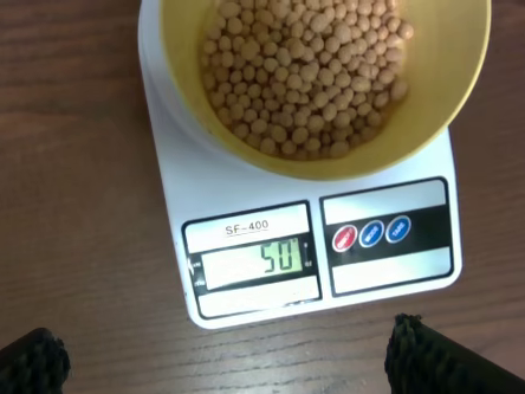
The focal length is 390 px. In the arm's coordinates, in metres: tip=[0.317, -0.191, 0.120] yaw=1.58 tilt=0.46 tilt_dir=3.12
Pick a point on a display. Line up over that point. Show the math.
Display: pixel (260, 260)
Going straight down, the gripper lands at: (220, 278)
Gap right in the image ≈ 0.021 m
Gap up in the image ≈ 0.009 m
Image right, in the arm's axes = (cos(yaw), sin(yaw)) = (cos(1.58), sin(1.58)) = (-0.009, 1.000)
Image up, in the arm's axes = (-sin(yaw), cos(yaw)) = (-1.000, -0.009)
Move = gap right × image right + gap up × image up = 0.021 × (-0.009, 1.000) + 0.009 × (-1.000, -0.009) = (-0.009, 0.021) m
Target = tip + move = (0.317, -0.191) + (-0.009, 0.021) = (0.308, -0.170) m
Distance to move = √((-0.009)² + 0.021²) = 0.023 m
Lined up already (within 0.02 m)? 0.023 ≥ 0.02, so no
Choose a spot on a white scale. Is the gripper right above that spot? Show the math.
White scale: pixel (295, 246)
Going straight down, the gripper lands at: (220, 278)
Gap right in the image ≈ 0.039 m
Gap up in the image ≈ 0.017 m
Image right, in the arm's axes = (cos(yaw), sin(yaw)) = (cos(1.58), sin(1.58)) = (-0.009, 1.000)
Image up, in the arm's axes = (-sin(yaw), cos(yaw)) = (-1.000, -0.009)
Move = gap right × image right + gap up × image up = 0.039 × (-0.009, 1.000) + 0.017 × (-1.000, -0.009) = (-0.017, 0.039) m
Target = tip + move = (0.317, -0.191) + (-0.017, 0.039) = (0.300, -0.152) m
Distance to move = √((-0.017)² + 0.039²) = 0.043 m
Lined up (within 0.02 m)? 0.043 ≥ 0.02, so no
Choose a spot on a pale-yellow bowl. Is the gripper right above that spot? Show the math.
Pale-yellow bowl: pixel (447, 46)
Going straight down, the gripper lands at: (220, 278)
Gap right in the image ≈ 0.089 m
Gap up in the image ≈ 0.101 m
Image right, in the arm's axes = (cos(yaw), sin(yaw)) = (cos(1.58), sin(1.58)) = (-0.009, 1.000)
Image up, in the arm's axes = (-sin(yaw), cos(yaw)) = (-1.000, -0.009)
Move = gap right × image right + gap up × image up = 0.089 × (-0.009, 1.000) + 0.101 × (-1.000, -0.009) = (-0.102, 0.088) m
Target = tip + move = (0.317, -0.191) + (-0.102, 0.088) = (0.215, -0.103) m
Distance to move = √((-0.102)² + 0.088²) = 0.135 m
Lined up (within 0.02 m)? 0.135 ≥ 0.02, so no
